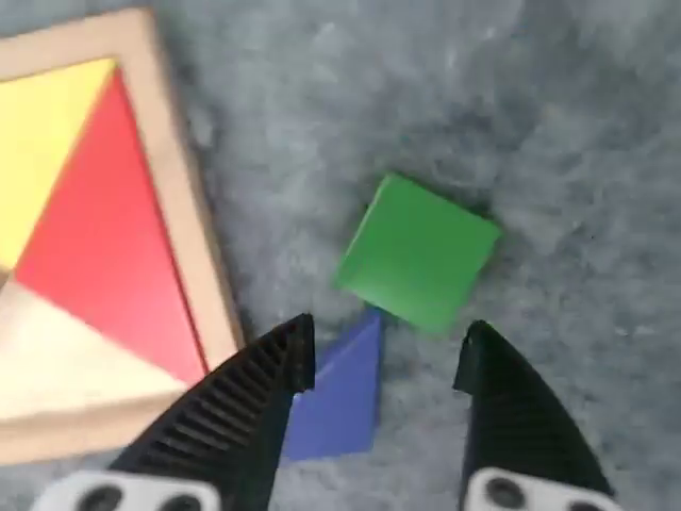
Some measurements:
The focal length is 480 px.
the surface at (642, 463) vs the surface at (408, 196) closest:
surface at (408, 196)
depth of the surface at (26, 473) (inches):
6.9
camera-to-surface at (52, 248) distance (inches):
5.6
camera range to the surface at (214, 67) (inches):
5.3
